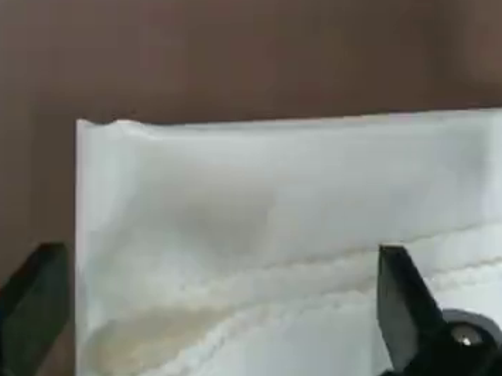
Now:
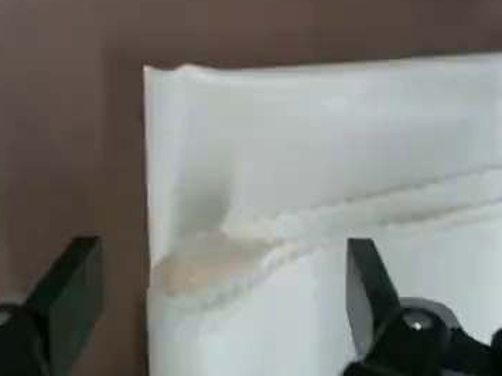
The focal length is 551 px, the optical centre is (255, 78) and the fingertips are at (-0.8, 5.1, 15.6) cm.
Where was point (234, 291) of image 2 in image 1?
[179, 368]
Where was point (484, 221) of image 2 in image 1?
[451, 287]
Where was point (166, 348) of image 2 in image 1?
out of view
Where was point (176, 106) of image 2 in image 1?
[110, 162]
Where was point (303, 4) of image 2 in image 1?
[251, 57]
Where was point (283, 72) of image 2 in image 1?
[233, 129]
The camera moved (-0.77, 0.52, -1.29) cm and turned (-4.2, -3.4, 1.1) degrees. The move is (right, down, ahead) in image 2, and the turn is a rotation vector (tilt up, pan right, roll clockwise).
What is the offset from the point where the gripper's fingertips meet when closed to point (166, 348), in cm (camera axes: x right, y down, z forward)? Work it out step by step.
Same point in image 1: out of view, so can't triangulate
Depth: about 18.2 cm
Right of the camera = (x - centre x) * depth / focal length = (166 - 255) * 18.2 / 551 = -2.9 cm
Down from the camera = (y - centre y) * depth / focal length = (348 - 78) * 18.2 / 551 = 8.9 cm
Offset = (right, down, depth) - fingertips = (-2.9, 8.9, 18.2) - (-0.8, 5.1, 15.6) = (-2.1, 3.8, 2.6) cm
Between the fingers? no
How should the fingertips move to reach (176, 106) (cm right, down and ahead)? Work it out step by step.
Same point in image 1: (110, 162)
Lens distortion: small
Corrected for the turn = (110, 162) rotated by (4.2, 3.4, -1.1) degrees = (147, 123)
Shift in x = 147 - 176 = -29 px
Pixels from centre = 147 - 255 = -108 px
Depth = (focal length * move right - pixels from centre * move ahead) / shift = (551 * (-0.77) - (-108) * (-1.29)) / (-29) = (-424.27 - 139.32) / (-29) = -563.59 / (-29) = 19.4 cm
Right of the camera = (x - centre x) * depth / focal length = (176 - 255) * 19.4 / 551 = -2.8 cm
Down from the camera = (y - centre y) * depth / focal length = (106 - 78) * 19.4 / 551 = 1.0 cm
Offset = (right, down, depth) - fingertips = (-2.8, 1.0, 19.4) - (-0.8, 5.1, 15.6) = (-2.0, -4.1, 3.8) cm
Between the fingers? no
